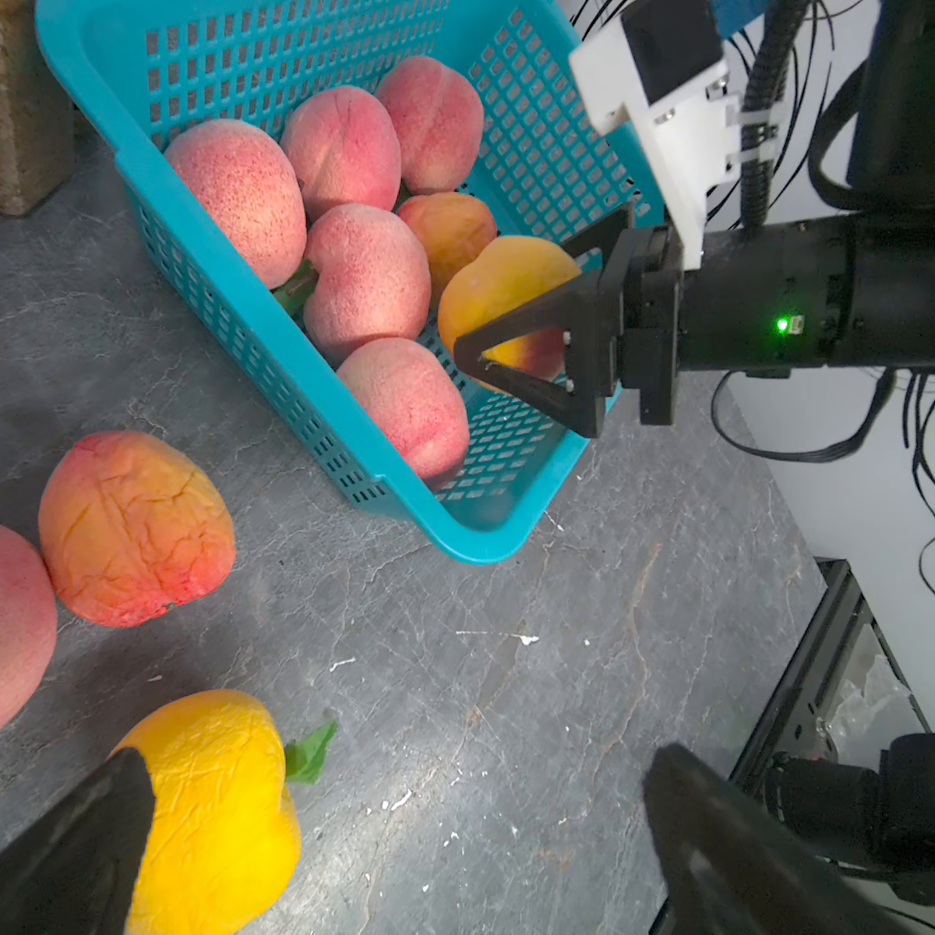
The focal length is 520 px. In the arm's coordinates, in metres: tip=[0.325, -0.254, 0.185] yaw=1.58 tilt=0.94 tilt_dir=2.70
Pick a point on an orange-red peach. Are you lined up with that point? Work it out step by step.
Orange-red peach: pixel (135, 530)
Where the gripper would land if lowered straight down: (239, 724)
Gap right in the image ≈ -0.041 m
Gap up in the image ≈ 0.061 m
Image right, in the arm's axes = (cos(yaw), sin(yaw)) = (cos(1.58), sin(1.58)) = (-0.009, 1.000)
Image up, in the arm's axes = (-sin(yaw), cos(yaw)) = (-1.000, -0.009)
Move = gap right × image right + gap up × image up = -0.041 × (-0.009, 1.000) + 0.061 × (-1.000, -0.009) = (-0.061, -0.042) m
Goal = tip + move = (0.325, -0.254) + (-0.061, -0.042) = (0.264, -0.296) m
Length of the move = √((-0.061)² + (-0.042)²) = 0.074 m
Lined up (within 0.02 m)? 0.074 ≥ 0.02, so no
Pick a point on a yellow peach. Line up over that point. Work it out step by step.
Yellow peach: pixel (222, 810)
Where the gripper would land if lowered straight down: (239, 724)
Gap right in the image ≈ -0.004 m
Gap up in the image ≈ -0.025 m
Image right, in the arm's axes = (cos(yaw), sin(yaw)) = (cos(1.58), sin(1.58)) = (-0.009, 1.000)
Image up, in the arm's axes = (-sin(yaw), cos(yaw)) = (-1.000, -0.009)
Move = gap right × image right + gap up × image up = -0.004 × (-0.009, 1.000) + (-0.025) × (-1.000, -0.009) = (0.025, -0.004) m
Goal = tip + move = (0.325, -0.254) + (0.025, -0.004) = (0.350, -0.258) m
Length of the move = √(0.025² + (-0.004)²) = 0.025 m
Lined up before moving (within 0.02 m)? 0.025 ≥ 0.02, so no
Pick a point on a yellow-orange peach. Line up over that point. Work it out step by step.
Yellow-orange peach: pixel (504, 274)
Where the gripper would land if lowered straight down: (239, 724)
Gap right in the image ≈ 0.098 m
Gap up in the image ≈ 0.186 m
Image right, in the arm's axes = (cos(yaw), sin(yaw)) = (cos(1.58), sin(1.58)) = (-0.009, 1.000)
Image up, in the arm's axes = (-sin(yaw), cos(yaw)) = (-1.000, -0.009)
Move = gap right × image right + gap up × image up = 0.098 × (-0.009, 1.000) + 0.186 × (-1.000, -0.009) = (-0.187, 0.096) m
Goal = tip + move = (0.325, -0.254) + (-0.187, 0.096) = (0.138, -0.158) m
Length of the move = √((-0.187)² + 0.096²) = 0.210 m
Lined up before moving (within 0.02 m)? 0.210 ≥ 0.02, so no
